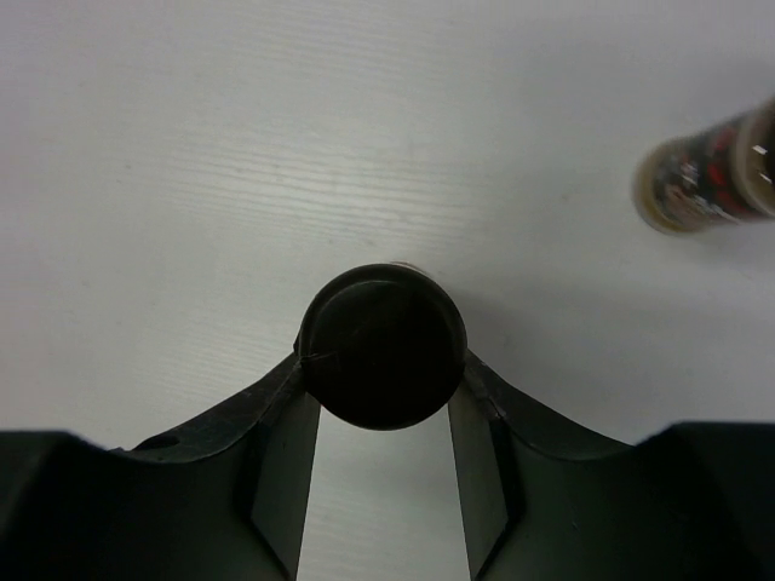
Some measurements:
Q: How far does the free jar at pixel (709,182) sit to either side of the jaws?
A: 105 mm right
Q: How far is the gripped jar at pixel (382,340) from where the fingertips are?
A: ~37 mm
Q: How far away from the viewer does the free jar at pixel (709,182) sit?
A: ~153 mm
